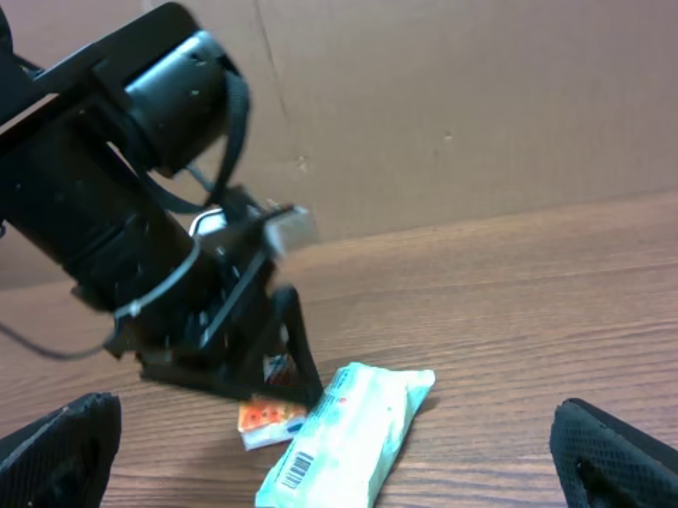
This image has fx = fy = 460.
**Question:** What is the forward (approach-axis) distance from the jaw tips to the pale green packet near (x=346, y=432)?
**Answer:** 0.155 m.

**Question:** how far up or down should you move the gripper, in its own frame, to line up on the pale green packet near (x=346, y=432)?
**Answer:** 0.164 m down.

